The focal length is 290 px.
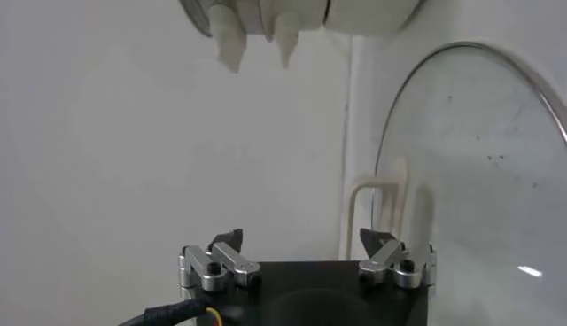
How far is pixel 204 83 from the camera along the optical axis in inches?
24.52

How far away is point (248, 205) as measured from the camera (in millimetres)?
659

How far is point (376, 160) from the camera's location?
372 millimetres

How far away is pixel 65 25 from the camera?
61.1cm

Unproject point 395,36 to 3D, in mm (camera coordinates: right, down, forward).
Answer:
(130, -153, 344)

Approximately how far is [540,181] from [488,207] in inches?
1.53

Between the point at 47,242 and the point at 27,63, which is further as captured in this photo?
the point at 47,242

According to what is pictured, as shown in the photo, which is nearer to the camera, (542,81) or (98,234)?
(542,81)

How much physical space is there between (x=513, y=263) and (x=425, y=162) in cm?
11.4

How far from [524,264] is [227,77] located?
0.584m

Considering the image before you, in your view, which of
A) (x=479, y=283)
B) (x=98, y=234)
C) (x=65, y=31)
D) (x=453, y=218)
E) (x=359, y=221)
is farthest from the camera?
(x=98, y=234)

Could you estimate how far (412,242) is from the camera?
0.933 ft

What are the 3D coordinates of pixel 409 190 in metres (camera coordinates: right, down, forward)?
(0.121, 0.024, 0.284)

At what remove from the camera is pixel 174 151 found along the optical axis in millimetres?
647

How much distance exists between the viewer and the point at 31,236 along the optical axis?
689 mm

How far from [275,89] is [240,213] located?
28.3 cm

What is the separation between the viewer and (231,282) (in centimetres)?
15.9

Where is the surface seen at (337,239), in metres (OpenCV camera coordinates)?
(0.117, 0.167, 0.661)

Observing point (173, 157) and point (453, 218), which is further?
point (173, 157)

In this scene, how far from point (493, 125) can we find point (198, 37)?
586 mm

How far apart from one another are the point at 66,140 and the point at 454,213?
2.503 feet

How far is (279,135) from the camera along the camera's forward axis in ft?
2.082

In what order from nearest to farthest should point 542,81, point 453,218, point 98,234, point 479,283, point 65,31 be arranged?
point 542,81 → point 479,283 → point 453,218 → point 65,31 → point 98,234
